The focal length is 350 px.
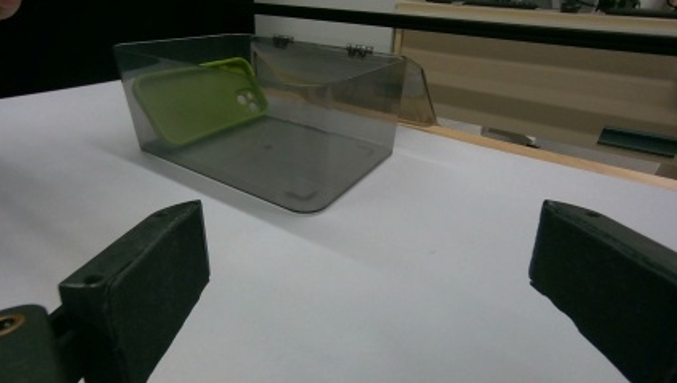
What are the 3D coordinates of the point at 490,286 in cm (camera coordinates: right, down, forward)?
(9.3, 5.8, 21.0)

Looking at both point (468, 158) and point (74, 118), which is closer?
point (468, 158)

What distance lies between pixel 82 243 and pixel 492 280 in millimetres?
265

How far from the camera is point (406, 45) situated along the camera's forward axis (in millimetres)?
1416

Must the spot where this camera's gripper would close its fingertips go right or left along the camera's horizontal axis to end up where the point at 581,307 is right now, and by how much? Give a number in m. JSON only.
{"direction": "right", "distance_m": 0.049}

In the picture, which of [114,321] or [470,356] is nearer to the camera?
[114,321]

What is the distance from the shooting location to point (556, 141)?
128.2cm

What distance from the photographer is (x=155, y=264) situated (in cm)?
6.7

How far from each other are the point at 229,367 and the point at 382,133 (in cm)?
23.4

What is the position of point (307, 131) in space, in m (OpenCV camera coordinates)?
(-0.020, -0.040, 0.232)

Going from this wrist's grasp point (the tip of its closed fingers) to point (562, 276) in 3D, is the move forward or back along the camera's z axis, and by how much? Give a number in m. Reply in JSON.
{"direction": "back", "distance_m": 0.026}

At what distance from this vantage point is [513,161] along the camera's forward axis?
369mm

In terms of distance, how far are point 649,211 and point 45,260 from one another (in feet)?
1.49

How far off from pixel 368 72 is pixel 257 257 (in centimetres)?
15.5

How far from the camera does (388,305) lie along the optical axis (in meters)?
0.19

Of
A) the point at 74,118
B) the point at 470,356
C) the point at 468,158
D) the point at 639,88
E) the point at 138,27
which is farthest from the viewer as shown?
the point at 138,27

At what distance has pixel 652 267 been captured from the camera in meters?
0.07

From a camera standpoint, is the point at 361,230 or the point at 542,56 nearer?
the point at 361,230

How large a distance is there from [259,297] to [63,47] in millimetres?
1234

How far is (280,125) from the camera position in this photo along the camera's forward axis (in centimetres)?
23.4

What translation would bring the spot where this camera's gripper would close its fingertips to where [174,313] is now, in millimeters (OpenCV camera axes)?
(-44, 20, -38)

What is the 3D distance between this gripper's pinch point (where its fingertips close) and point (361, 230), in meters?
0.14

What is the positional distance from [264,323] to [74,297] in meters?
0.14

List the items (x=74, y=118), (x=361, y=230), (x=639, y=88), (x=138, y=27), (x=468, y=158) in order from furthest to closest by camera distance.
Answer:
(x=138, y=27) → (x=639, y=88) → (x=74, y=118) → (x=468, y=158) → (x=361, y=230)

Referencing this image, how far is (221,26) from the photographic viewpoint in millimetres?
1511

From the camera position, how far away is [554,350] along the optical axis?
0.567 ft

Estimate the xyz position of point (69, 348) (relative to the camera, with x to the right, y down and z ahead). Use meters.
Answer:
(-0.042, 0.024, 0.053)
